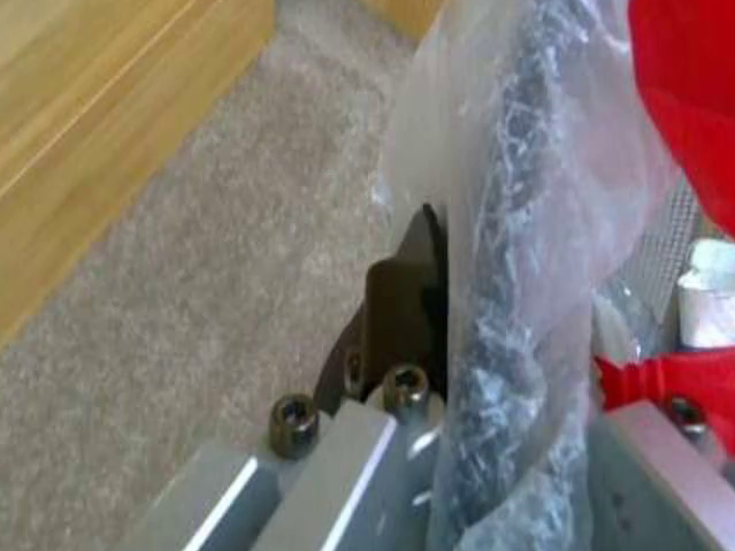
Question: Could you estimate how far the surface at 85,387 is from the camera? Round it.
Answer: about 16 inches

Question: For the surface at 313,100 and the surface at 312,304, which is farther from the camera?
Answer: the surface at 313,100

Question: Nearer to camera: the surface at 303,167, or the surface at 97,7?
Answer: the surface at 97,7

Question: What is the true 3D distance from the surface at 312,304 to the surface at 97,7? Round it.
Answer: about 9 inches

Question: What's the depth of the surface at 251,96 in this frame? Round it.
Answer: about 20 inches

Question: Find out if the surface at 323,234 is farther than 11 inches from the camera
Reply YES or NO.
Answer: YES

